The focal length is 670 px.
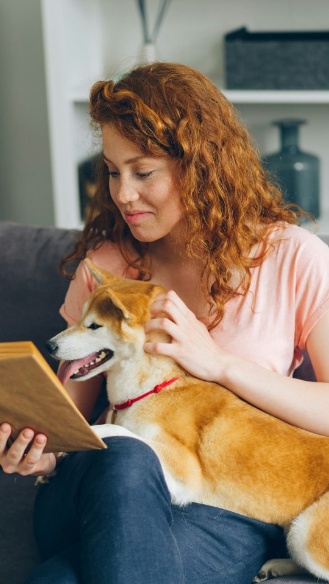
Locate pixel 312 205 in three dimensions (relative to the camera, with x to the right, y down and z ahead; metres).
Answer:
(0.59, -0.34, 2.66)

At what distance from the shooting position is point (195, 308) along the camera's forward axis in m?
1.45

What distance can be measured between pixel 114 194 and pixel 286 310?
0.42 metres

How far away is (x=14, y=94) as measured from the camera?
2.87 m

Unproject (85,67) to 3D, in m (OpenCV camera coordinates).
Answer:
(-0.32, -0.92, 2.74)

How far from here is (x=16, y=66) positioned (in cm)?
284

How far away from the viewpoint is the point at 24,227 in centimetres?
190

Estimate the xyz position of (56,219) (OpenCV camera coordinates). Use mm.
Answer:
(-424, -285, 2643)

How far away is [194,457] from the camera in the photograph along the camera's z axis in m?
1.23

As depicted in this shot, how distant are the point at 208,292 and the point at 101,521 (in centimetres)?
56

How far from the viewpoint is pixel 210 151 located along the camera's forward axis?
4.52 ft

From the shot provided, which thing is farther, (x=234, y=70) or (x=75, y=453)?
(x=234, y=70)

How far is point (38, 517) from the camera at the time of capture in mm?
1287

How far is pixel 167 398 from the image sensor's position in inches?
50.8

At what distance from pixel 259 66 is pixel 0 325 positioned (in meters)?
1.39

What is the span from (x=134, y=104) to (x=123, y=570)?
2.73 feet

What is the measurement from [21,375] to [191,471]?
0.42 meters

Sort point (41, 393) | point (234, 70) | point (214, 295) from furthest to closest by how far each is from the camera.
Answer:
1. point (234, 70)
2. point (214, 295)
3. point (41, 393)

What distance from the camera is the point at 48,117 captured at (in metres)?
2.72

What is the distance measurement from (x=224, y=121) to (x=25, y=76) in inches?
66.9

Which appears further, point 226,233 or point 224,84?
point 224,84

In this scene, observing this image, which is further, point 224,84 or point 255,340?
point 224,84

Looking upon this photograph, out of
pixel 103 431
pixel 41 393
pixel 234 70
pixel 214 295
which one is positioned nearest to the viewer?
pixel 41 393
